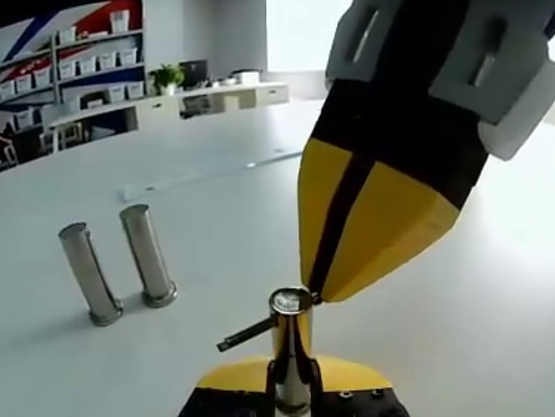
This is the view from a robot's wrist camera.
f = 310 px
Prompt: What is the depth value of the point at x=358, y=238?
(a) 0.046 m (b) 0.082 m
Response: b

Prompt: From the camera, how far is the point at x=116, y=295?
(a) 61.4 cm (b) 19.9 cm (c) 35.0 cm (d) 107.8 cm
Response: b

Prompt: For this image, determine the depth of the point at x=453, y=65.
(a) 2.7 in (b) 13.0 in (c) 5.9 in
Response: a

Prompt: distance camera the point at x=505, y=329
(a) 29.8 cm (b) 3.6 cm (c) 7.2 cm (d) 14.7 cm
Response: d

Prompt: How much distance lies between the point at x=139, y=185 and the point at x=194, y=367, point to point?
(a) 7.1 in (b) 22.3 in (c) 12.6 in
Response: c

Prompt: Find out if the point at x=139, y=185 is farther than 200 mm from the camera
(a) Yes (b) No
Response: a

